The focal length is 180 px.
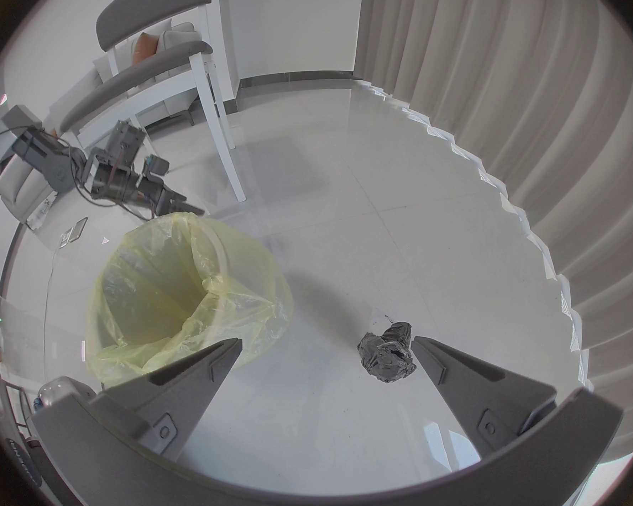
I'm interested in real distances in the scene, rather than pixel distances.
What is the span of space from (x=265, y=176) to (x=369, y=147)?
1.547 feet

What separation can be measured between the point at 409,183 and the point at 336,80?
170.0 centimetres

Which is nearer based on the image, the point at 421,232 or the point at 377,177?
the point at 421,232

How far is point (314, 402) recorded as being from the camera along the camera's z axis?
30.6 cm

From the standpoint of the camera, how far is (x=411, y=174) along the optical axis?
64.0cm

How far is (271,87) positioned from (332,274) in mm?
1807

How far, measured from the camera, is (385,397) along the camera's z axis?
1.004 feet

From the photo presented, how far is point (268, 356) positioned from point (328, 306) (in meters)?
0.169

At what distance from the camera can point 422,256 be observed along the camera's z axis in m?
0.464

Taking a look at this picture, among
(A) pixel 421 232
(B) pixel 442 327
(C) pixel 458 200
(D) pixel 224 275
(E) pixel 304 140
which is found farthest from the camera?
(E) pixel 304 140

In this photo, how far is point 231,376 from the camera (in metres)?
0.330

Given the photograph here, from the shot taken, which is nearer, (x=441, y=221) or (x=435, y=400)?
(x=435, y=400)

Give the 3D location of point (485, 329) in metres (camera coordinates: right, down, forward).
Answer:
(0.448, 0.207, 0.357)

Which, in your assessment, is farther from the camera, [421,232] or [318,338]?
[421,232]

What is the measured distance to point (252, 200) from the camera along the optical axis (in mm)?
562

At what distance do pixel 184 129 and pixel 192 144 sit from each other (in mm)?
318

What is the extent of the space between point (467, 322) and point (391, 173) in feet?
1.840

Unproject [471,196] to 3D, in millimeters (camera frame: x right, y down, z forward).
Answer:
(632, -228, 593)

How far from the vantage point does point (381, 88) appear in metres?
1.197

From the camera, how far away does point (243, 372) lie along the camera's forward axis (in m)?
0.334

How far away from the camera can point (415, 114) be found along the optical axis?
0.978 meters

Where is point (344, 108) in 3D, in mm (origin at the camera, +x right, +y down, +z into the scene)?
(169, -907, 969)

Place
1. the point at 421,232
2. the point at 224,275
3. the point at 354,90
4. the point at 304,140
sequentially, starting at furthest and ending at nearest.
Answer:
the point at 354,90, the point at 304,140, the point at 421,232, the point at 224,275
